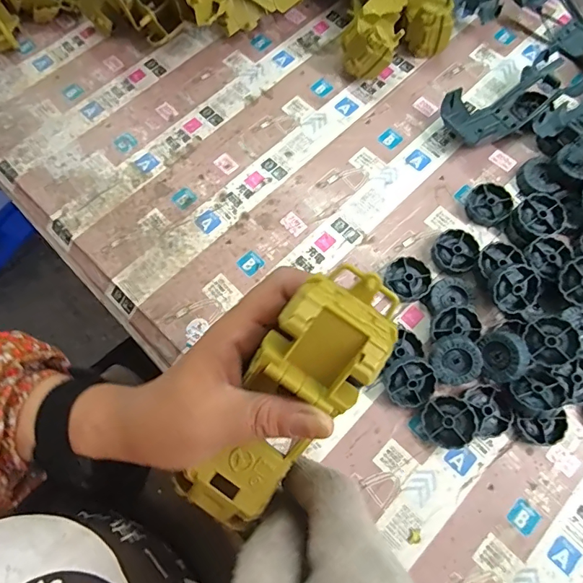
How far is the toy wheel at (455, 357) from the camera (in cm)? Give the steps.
Endpoints: (428, 360), (483, 360)
Actual size ≈ 4.4 cm
Size in the image = 483 - 428 = 55 px
Focal length ≈ 430 px
Distance = focal length · actual size / size in the image = 430 · 4.4 / 55 = 34.4 cm
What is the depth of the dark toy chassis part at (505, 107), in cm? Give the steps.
Endpoints: (445, 128), (562, 91)
Actual size ≈ 11.9 cm
Size in the image = √((562 - 445)² + (128 - 91)²) = 123 px
Distance = focal length · actual size / size in the image = 430 · 11.9 / 123 = 41.6 cm
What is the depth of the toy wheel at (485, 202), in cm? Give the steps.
Endpoints: (463, 205), (513, 205)
Actual size ≈ 4.6 cm
Size in the image = 513 - 463 = 50 px
Distance = focal length · actual size / size in the image = 430 · 4.6 / 50 = 39.6 cm
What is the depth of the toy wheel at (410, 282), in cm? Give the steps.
Endpoints: (389, 264), (422, 296)
Actual size ≈ 4.0 cm
Size in the image = √((422 - 389)² + (296 - 264)²) = 46 px
Distance = focal length · actual size / size in the image = 430 · 4.0 / 46 = 37.4 cm
